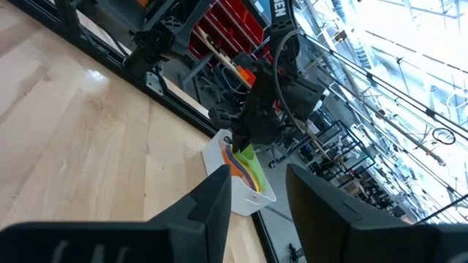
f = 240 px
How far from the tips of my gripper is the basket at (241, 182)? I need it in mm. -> Roughly 365 mm.
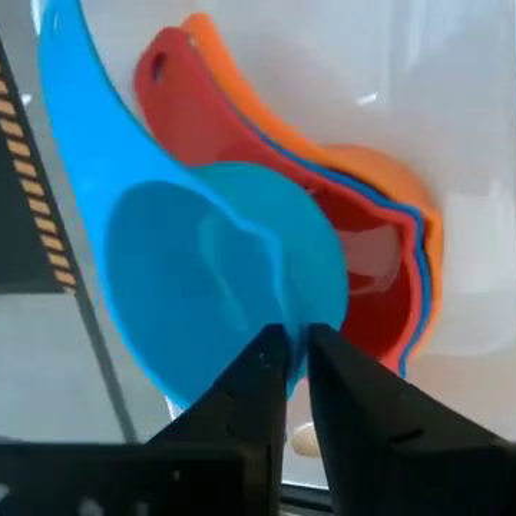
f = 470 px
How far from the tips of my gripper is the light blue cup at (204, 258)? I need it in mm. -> Roughly 40 mm.
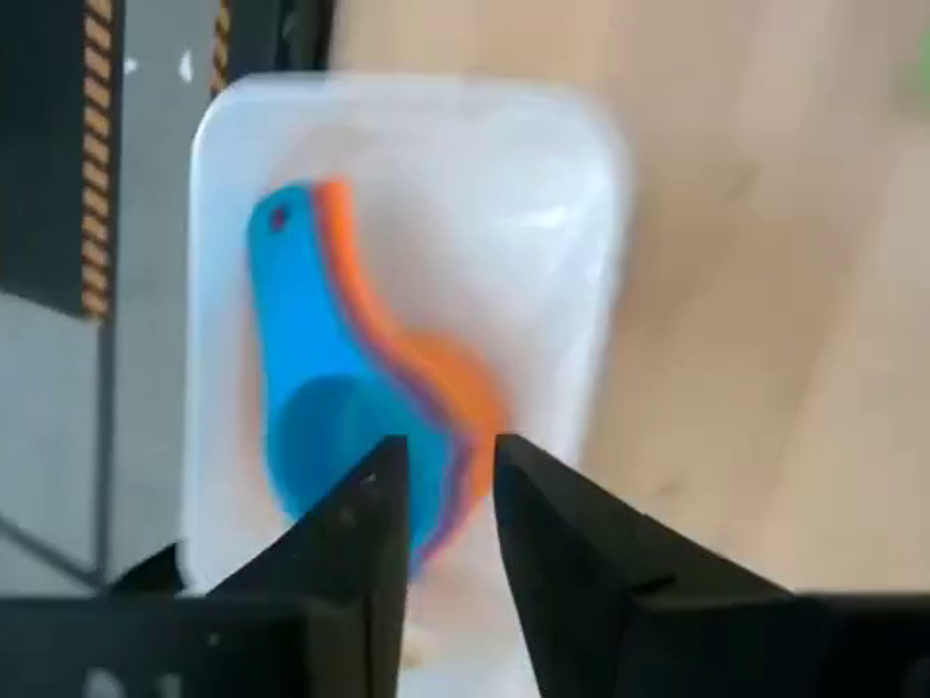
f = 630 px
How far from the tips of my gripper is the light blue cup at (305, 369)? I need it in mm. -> Roughly 113 mm.
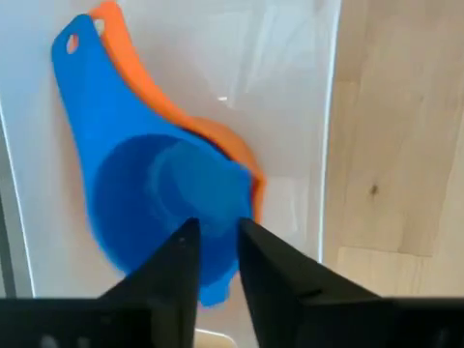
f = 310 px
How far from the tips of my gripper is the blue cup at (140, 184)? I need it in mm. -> Roughly 53 mm.
